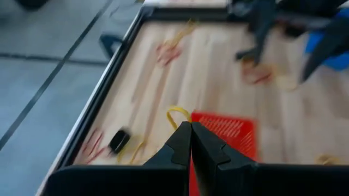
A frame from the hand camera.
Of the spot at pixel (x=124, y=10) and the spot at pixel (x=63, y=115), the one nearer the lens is the spot at pixel (x=63, y=115).
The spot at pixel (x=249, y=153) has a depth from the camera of 0.29 metres.
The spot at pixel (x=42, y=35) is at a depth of 2.24 metres.
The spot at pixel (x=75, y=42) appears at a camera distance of 2.09 metres.
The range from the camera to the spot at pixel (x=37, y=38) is 2.22 metres.
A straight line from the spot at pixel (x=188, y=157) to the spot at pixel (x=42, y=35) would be 2.89 metres long.
